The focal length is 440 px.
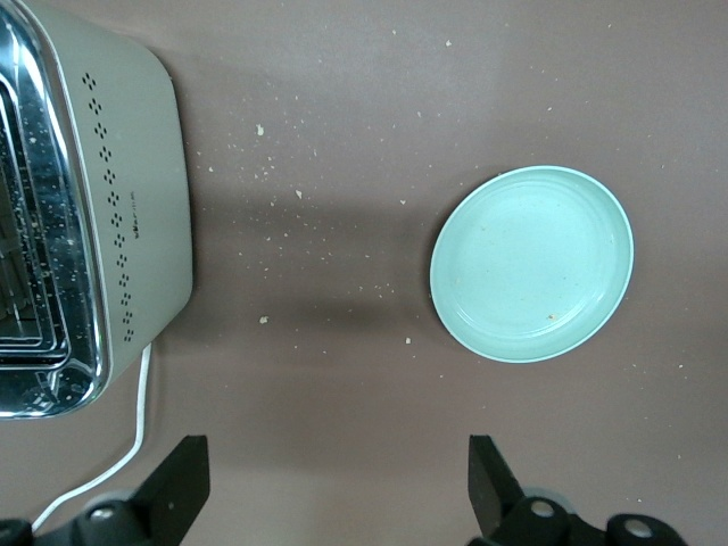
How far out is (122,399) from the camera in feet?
1.55

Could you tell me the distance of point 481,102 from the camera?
39.5cm

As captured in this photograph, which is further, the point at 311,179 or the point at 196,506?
the point at 311,179

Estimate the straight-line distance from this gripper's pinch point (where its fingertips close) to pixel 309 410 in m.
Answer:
0.34

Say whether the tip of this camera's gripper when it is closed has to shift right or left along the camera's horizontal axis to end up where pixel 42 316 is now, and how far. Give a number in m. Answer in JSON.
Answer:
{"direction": "left", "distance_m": 0.177}

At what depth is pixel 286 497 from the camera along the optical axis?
0.53 metres

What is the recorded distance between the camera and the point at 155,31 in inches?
14.43

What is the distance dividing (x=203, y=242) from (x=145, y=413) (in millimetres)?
211

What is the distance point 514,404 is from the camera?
1.640 ft

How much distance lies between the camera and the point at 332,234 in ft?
1.41

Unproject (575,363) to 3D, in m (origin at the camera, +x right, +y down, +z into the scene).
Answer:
(0.229, 0.095, 0.486)

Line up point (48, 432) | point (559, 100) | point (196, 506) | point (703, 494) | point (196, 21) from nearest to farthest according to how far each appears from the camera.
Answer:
point (196, 506) < point (196, 21) < point (559, 100) < point (48, 432) < point (703, 494)

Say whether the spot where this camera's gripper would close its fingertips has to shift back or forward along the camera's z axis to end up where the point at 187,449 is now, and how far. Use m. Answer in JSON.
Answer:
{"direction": "back", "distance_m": 0.027}

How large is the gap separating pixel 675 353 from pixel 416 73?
41.2cm

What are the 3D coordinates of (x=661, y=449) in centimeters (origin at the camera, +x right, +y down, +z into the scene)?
(35.6, 20.9, 53.0)

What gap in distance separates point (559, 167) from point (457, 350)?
20.9 centimetres

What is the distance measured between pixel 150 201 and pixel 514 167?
31.5 cm

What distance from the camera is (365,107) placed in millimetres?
393

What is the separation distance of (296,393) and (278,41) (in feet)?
1.13

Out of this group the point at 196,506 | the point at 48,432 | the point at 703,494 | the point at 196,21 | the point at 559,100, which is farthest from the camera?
the point at 703,494

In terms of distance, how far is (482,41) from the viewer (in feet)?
1.25

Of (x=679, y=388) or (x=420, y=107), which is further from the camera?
(x=679, y=388)

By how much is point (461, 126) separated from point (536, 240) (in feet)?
0.44

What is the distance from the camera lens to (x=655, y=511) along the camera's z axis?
1.842 feet

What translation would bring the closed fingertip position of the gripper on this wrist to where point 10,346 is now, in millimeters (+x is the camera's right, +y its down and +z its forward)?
(-200, -22, 93)

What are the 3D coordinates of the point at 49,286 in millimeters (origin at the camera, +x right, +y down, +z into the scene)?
(-178, 5, 245)
